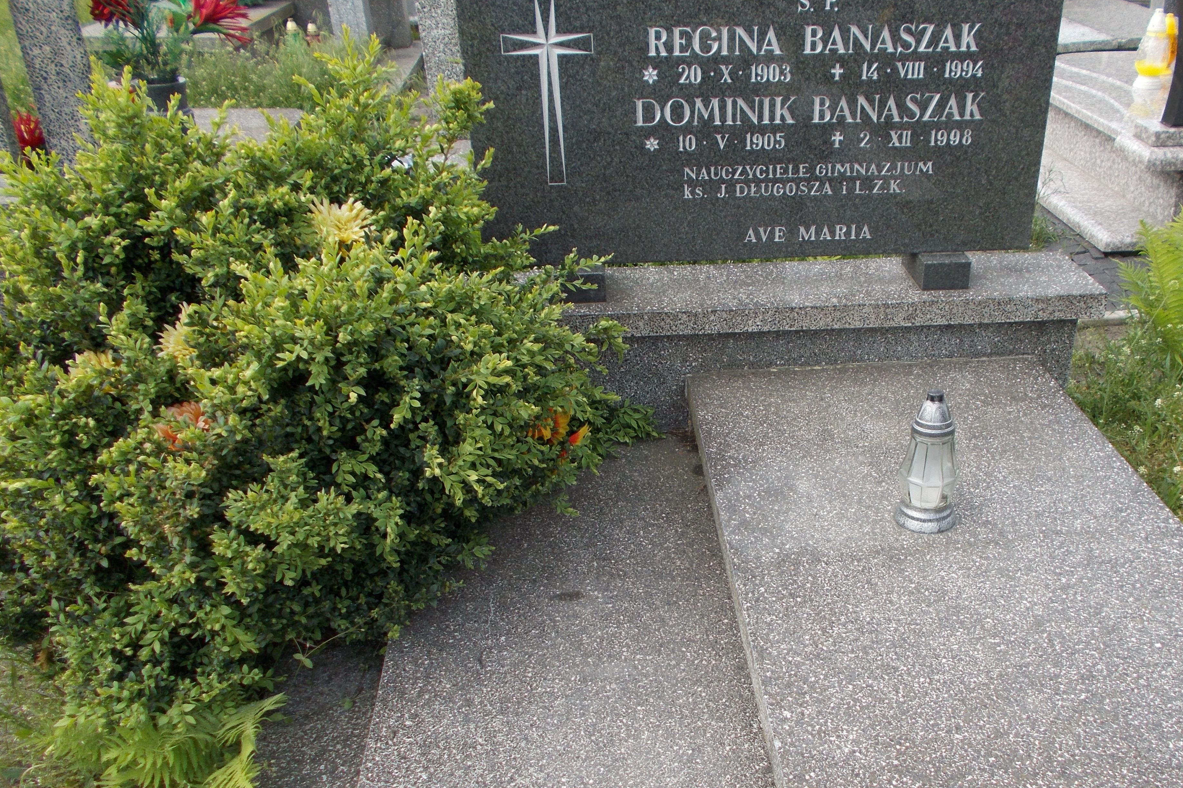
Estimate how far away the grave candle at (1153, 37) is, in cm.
516.3
